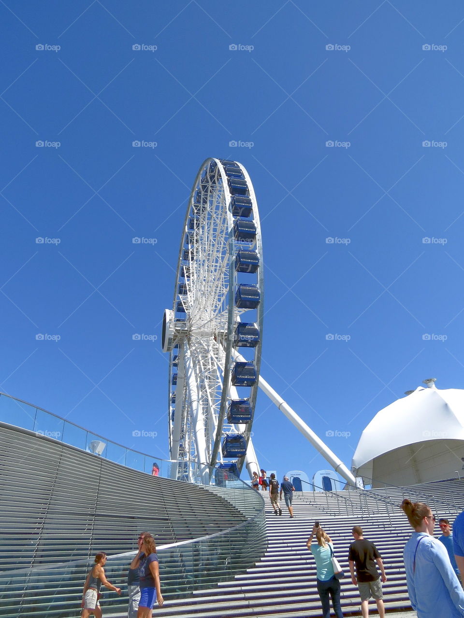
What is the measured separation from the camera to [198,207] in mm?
31141

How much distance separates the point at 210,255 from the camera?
25.9m

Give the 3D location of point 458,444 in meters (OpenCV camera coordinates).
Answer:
(17.47, 10.48, 35.22)

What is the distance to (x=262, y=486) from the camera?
21109 mm

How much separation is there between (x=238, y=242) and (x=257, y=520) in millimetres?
15332

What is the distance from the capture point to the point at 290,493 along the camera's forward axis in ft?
46.4

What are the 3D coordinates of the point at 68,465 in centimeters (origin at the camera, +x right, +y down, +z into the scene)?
(-504, 483, 1409)

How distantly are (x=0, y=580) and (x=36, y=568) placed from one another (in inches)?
18.6

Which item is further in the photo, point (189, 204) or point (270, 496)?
point (189, 204)

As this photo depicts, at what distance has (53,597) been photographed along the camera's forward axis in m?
6.29

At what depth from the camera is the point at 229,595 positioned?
7711mm

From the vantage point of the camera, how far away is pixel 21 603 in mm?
6000

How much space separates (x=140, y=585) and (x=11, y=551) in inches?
218

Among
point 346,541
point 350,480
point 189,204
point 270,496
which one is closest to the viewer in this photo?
point 346,541

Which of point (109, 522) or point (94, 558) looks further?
point (109, 522)

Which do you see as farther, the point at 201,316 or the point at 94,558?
the point at 201,316

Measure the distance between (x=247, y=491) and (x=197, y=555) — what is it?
5.88 meters

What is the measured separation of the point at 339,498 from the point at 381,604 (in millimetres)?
13686

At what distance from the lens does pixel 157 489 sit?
51.4ft

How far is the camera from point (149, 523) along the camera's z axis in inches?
495

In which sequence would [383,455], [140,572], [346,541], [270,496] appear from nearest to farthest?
[140,572] → [346,541] → [270,496] → [383,455]

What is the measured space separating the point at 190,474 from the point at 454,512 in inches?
409

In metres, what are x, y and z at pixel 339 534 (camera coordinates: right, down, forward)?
(2.79, 5.85, 11.85)
